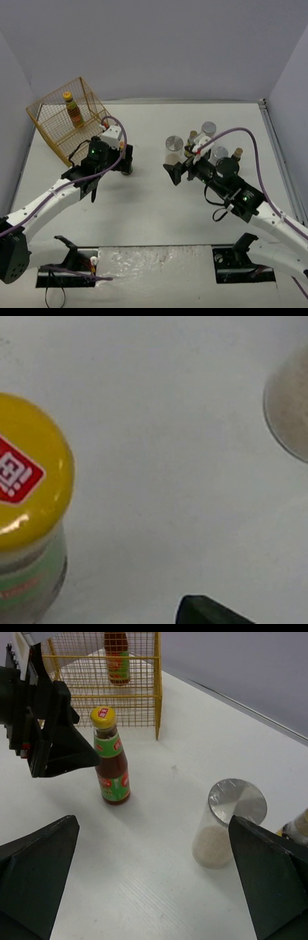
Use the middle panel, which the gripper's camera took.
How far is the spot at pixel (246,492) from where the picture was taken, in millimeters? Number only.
332

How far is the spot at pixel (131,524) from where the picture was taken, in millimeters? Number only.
312

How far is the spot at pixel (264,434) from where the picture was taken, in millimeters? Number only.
345

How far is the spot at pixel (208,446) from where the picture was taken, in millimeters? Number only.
335

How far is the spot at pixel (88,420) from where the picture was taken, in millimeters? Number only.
323

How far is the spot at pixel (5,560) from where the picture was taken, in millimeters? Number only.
117

